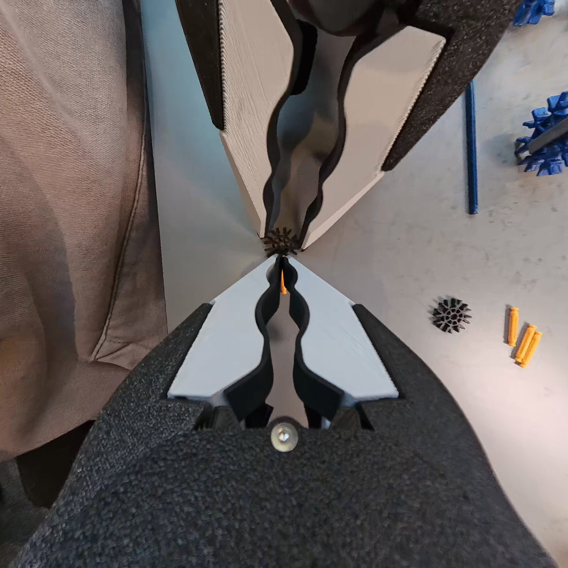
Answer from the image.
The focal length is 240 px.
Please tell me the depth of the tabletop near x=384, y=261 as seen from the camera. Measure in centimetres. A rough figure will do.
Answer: 16
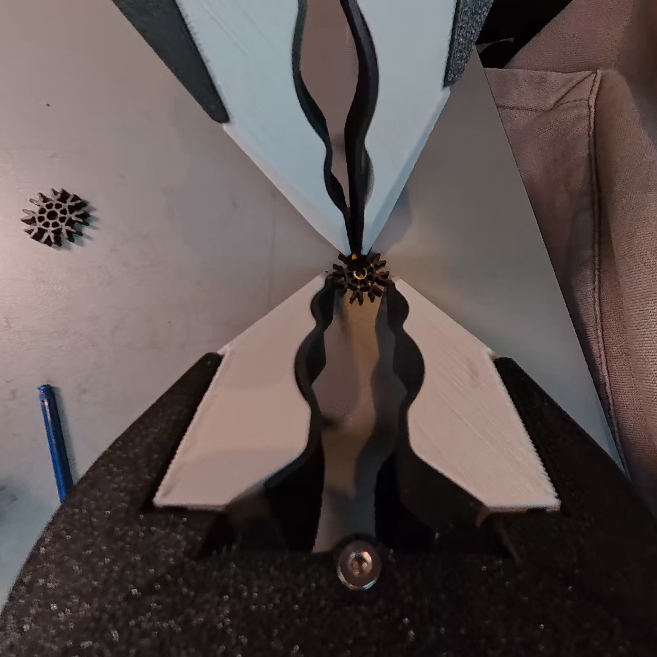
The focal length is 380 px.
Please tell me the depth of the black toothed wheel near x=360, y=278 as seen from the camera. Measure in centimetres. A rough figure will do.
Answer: 15
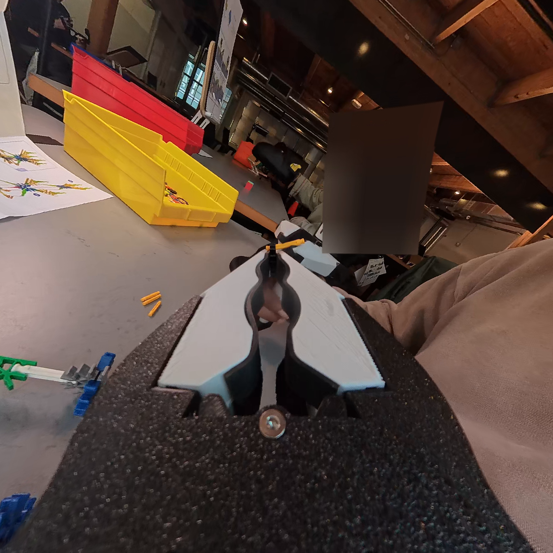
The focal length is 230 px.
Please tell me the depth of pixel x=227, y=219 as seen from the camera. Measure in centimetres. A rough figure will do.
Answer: 55
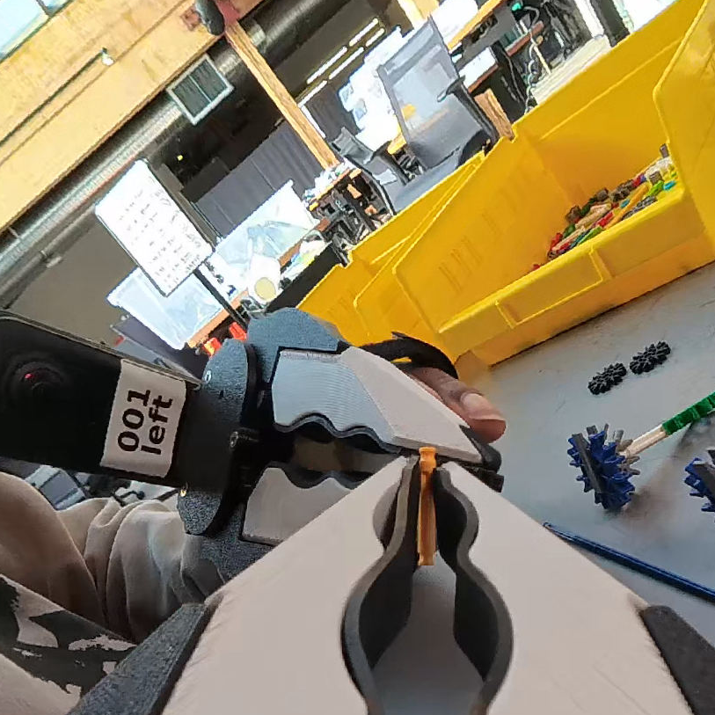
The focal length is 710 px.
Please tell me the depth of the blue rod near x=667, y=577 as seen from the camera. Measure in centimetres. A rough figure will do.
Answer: 24
